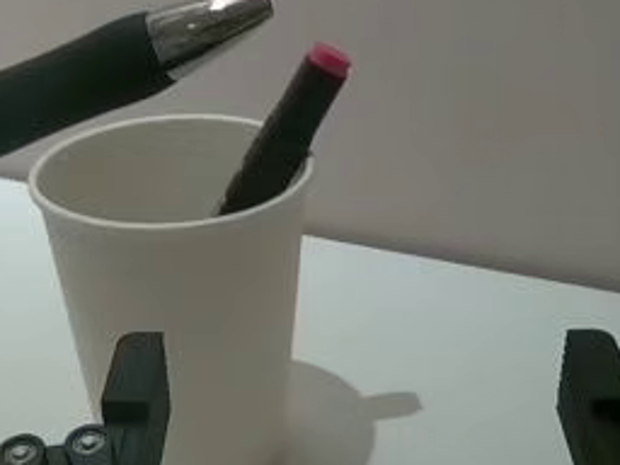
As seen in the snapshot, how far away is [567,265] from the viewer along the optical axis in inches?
17.96

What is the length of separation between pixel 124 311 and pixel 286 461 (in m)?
0.101

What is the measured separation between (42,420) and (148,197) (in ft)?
0.327

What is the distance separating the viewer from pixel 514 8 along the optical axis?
40.8 centimetres

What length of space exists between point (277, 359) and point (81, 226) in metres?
0.083

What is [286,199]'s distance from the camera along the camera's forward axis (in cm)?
27.3

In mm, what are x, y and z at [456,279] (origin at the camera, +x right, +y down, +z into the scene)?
(70, 22, 459)

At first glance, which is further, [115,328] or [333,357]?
[333,357]

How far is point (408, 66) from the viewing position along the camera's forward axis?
0.441 meters

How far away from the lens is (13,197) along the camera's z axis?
543 millimetres

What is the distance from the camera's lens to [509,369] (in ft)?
1.288

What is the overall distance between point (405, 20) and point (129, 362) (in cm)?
30.2

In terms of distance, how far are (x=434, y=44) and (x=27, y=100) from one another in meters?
0.327

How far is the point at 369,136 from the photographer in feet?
1.528

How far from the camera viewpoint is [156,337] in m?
0.167

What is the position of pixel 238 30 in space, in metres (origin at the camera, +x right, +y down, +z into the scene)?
(-0.009, -0.027, 0.124)

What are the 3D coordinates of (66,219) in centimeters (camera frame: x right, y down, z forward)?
(-6.8, -0.4, 26.5)

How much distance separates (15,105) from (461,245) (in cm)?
36.8

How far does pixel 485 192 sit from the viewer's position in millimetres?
455
